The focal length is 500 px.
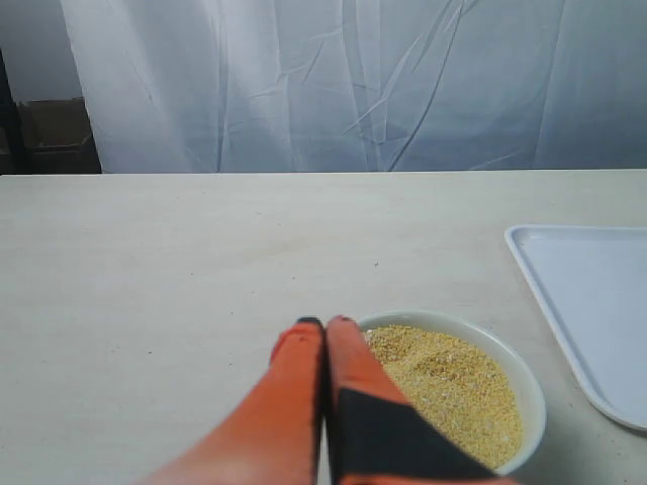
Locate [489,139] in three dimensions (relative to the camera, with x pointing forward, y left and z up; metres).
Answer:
(0.799, -0.269, 0.128)

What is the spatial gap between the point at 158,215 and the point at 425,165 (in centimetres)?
43.8

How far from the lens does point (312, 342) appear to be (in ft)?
0.33

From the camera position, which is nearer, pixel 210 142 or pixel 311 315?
pixel 311 315

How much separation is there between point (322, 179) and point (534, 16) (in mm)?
379

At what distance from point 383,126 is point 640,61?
38.2 centimetres

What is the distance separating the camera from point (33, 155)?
0.89 meters

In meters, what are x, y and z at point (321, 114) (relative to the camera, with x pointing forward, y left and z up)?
(0.792, -0.001, 0.168)

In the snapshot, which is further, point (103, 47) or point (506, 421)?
point (103, 47)

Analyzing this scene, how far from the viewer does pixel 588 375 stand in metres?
0.38

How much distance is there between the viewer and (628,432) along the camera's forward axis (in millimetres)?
331

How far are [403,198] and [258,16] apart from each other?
346mm

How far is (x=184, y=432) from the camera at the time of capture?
339 millimetres

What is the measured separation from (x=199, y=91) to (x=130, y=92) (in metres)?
0.11

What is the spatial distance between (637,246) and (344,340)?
541mm

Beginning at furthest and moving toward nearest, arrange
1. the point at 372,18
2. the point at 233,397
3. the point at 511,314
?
the point at 372,18 → the point at 511,314 → the point at 233,397

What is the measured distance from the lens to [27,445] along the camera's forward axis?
334mm

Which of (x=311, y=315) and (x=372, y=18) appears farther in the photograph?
(x=372, y=18)

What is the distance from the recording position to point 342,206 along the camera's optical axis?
0.62m

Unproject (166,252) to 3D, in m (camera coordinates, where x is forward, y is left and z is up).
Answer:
(0.539, 0.168, -0.035)

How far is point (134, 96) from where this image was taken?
0.79m

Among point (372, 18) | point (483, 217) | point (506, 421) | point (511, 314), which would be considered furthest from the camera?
point (372, 18)

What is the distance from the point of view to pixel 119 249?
1.788ft
